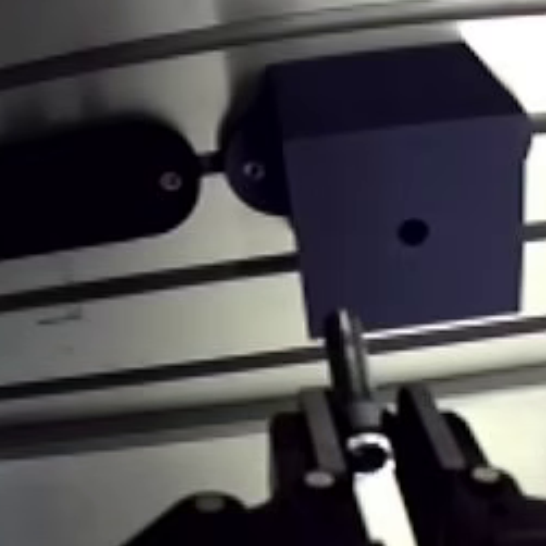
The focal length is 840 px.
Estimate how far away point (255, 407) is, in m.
0.393
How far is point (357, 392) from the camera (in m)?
0.185
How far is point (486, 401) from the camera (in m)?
0.381
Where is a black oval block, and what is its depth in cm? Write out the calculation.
Location: (83, 188)
Endpoints: (62, 133), (81, 247)
Apparent span = sqrt((81 - 62)**2 + (247 - 133)**2) = 116 px
True span ~ 4.5 cm
Depth = focal length * true span / apparent span = 840 * 4.5 / 116 = 32.6 cm
